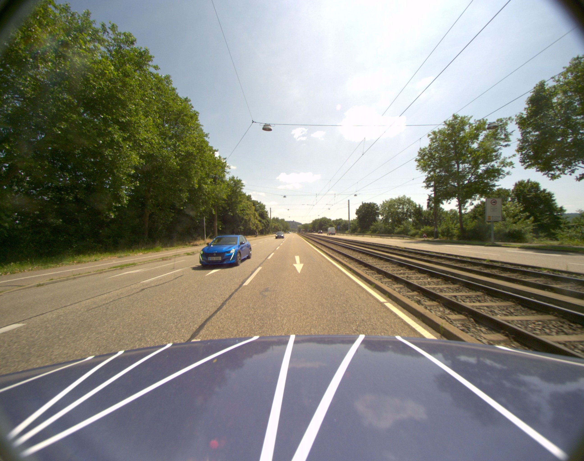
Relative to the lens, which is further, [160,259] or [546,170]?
[546,170]

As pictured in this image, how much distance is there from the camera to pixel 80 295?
19.6ft

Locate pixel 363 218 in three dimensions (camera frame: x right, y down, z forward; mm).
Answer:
(22435, -4700, 64897)

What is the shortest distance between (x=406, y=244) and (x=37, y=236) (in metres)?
30.4

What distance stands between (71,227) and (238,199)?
70.6 feet

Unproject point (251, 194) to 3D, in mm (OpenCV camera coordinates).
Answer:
(-14010, -13029, 69022)

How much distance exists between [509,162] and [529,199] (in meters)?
20.5

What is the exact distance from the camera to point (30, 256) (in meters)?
12.5

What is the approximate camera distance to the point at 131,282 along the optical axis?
7483mm

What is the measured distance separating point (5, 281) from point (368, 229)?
62.0 meters

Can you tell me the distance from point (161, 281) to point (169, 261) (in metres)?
6.60

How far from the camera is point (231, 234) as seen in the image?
136ft

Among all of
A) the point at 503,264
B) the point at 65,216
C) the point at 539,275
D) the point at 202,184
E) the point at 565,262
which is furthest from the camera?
the point at 202,184

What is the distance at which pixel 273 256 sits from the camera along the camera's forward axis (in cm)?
1372

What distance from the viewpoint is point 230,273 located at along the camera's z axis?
842 cm

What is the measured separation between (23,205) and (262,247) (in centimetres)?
1737

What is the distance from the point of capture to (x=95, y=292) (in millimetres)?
6260

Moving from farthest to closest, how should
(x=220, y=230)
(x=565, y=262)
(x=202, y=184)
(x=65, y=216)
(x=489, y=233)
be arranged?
(x=220, y=230), (x=489, y=233), (x=202, y=184), (x=65, y=216), (x=565, y=262)

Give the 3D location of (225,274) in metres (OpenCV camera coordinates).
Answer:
(-2.78, 1.69, 8.42)

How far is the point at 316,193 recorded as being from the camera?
33.3m

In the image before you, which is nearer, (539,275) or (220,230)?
(539,275)

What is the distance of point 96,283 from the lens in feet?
24.9

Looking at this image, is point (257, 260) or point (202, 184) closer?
point (257, 260)
